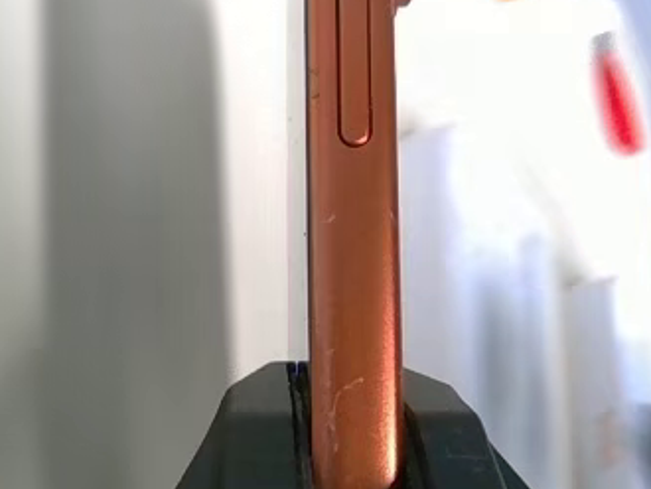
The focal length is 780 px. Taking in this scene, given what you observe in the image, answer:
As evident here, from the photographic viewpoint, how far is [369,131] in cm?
7.9

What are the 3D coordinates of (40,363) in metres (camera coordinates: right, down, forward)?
(-0.045, 0.019, 0.120)

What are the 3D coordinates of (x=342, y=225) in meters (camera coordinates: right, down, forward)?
(0.001, -0.002, 0.076)

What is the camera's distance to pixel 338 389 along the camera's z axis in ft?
0.23

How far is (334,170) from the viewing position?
0.255 feet

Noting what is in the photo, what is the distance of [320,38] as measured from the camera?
0.08 m

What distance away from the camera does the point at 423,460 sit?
71mm

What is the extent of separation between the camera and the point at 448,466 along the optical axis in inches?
2.75

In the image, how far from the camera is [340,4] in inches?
3.22

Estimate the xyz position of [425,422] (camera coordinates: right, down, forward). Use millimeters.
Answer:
(10, 18, 77)

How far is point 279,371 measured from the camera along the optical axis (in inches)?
3.53

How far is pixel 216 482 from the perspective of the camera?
0.225 ft
